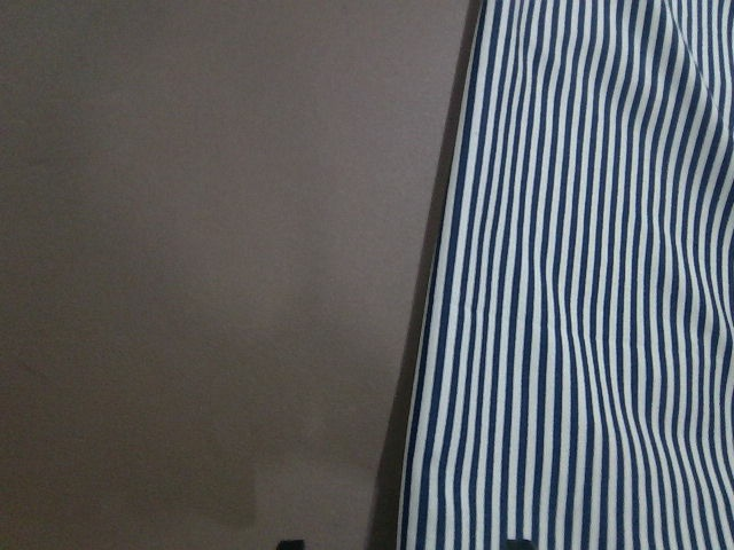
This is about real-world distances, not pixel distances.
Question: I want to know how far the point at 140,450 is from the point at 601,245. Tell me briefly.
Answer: roughly 19.3 centimetres

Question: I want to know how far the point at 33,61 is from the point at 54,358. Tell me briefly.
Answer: roughly 10.0 centimetres

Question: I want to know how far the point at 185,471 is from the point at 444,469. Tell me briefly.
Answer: roughly 8.9 centimetres

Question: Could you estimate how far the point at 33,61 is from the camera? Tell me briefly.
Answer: Looks like 17.9 centimetres.

